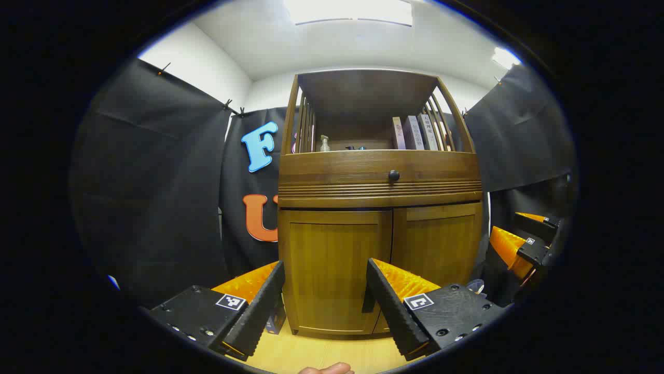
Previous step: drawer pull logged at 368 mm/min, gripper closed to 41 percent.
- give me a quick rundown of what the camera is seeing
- A wooden cabinet stands in the middle, with an open shelf on top, a drawer below it and doors at the bottom. Dark curtains hang around it, with big blue and orange letters on the left. Black and orange gripper jaws reach in from the bottom of the fisheye view.
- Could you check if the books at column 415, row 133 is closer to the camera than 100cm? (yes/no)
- yes
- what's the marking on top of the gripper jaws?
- Each jaw has a small black and white square fiducial-style tag.
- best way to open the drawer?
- Grip the round knob and pull straight out.
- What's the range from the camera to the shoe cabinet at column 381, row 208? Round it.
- around 35cm
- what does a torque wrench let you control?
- How tightly a fastener is turned
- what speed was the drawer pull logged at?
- 368 mm/min
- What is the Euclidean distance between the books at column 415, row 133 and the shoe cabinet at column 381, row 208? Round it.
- around 43cm
